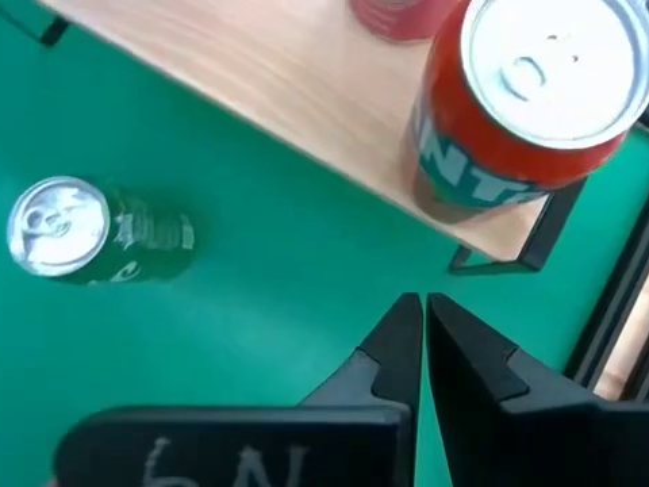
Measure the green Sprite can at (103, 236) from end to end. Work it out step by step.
Physical span ≈ 12.1 cm
Edge pixels: (9, 217), (192, 254)
Apparent span = √((192 − 9)² + (254 − 217)²) = 187 px
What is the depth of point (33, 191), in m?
0.24
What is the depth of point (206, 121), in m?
0.38
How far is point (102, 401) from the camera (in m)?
0.35
